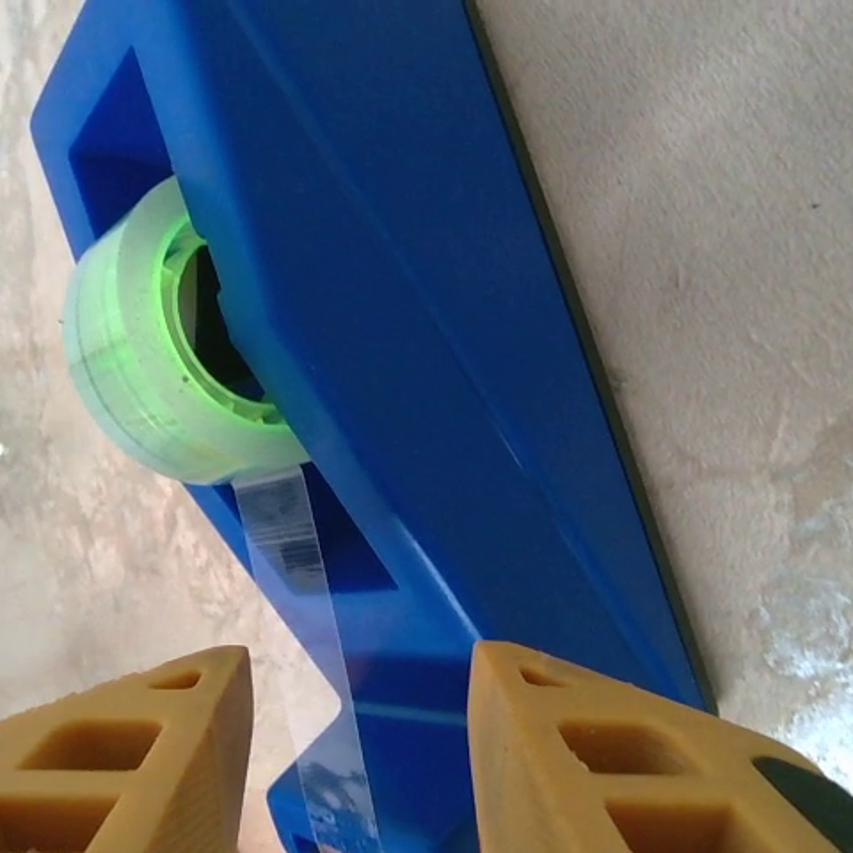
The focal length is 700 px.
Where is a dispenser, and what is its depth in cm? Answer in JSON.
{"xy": [381, 302], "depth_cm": 10.0}
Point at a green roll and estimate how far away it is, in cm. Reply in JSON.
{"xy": [159, 356], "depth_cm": 9.3}
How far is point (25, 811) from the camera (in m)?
0.060
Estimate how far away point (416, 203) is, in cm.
10.7
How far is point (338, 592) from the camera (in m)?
0.118
